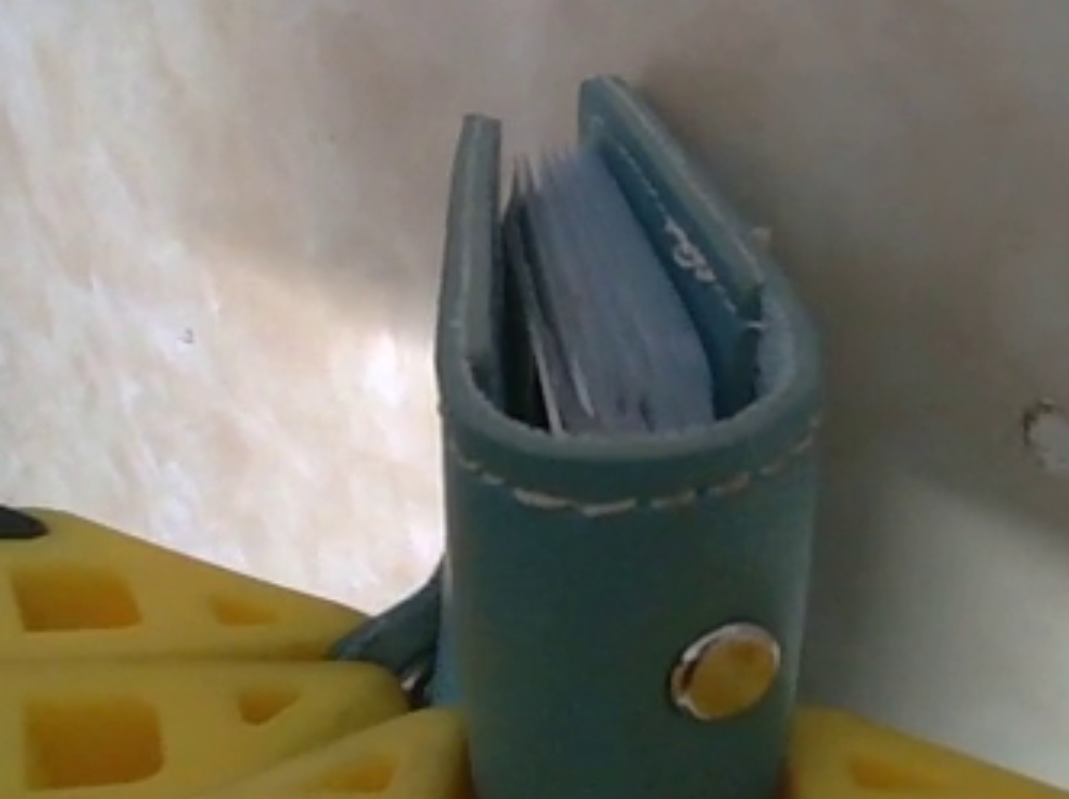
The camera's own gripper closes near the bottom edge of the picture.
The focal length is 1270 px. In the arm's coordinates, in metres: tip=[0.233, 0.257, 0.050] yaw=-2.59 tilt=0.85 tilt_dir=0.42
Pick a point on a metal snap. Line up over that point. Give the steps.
Metal snap: at (717, 672)
Going straight down, the gripper lands at: (945, 569)
Gap right in the picture ~ 0.012 m, after correcting for the viewing angle (in raw pixels, the point is left of the landing spot)
Gap up in the picture ~ 0.018 m, after correcting for the viewing angle (in raw pixels, the point is below the landing spot)
Picture right, in the arm's axes = (cos(yaw), sin(yaw)) = (cos(-2.59), sin(-2.59)) = (-0.852, -0.524)
Picture up, in the arm's axes = (-sin(yaw), cos(yaw)) = (0.524, -0.852)
Move = gap right * picture right + gap up * picture up = 0.012 * (-0.852, -0.524) + 0.018 * (0.524, -0.852) = (-0.001, -0.022) m
Target = tip + move = (0.233, 0.257) + (-0.001, -0.022) = (0.232, 0.235) m
Length of the move = sqrt((-0.001)**2 + (-0.022)**2) = 0.022 m
Lined up before moving (within 0.02 m)? 0.022 >= 0.02, so no
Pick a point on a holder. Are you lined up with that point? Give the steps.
Holder: at (621, 569)
Going straight down, the gripper lands at: (945, 569)
Gap right in the picture ~ 0.010 m, after correcting for the viewing angle (in raw pixels, the point is left of the landing spot)
Gap up in the picture ~ 0.026 m
Picture right, in the arm's axes = (cos(yaw), sin(yaw)) = (cos(-2.59), sin(-2.59)) = (-0.852, -0.524)
Picture up, in the arm's axes = (-sin(yaw), cos(yaw)) = (0.524, -0.852)
Move = gap right * picture right + gap up * picture up = 0.010 * (-0.852, -0.524) + 0.026 * (0.524, -0.852) = (0.005, -0.027) m
Target = tip + move = (0.233, 0.257) + (0.005, -0.027) = (0.238, 0.230) m
Length of the move = sqrt(0.005**2 + (-0.027)**2) = 0.027 m
Lined up (within 0.02 m)? 0.027 >= 0.02, so no
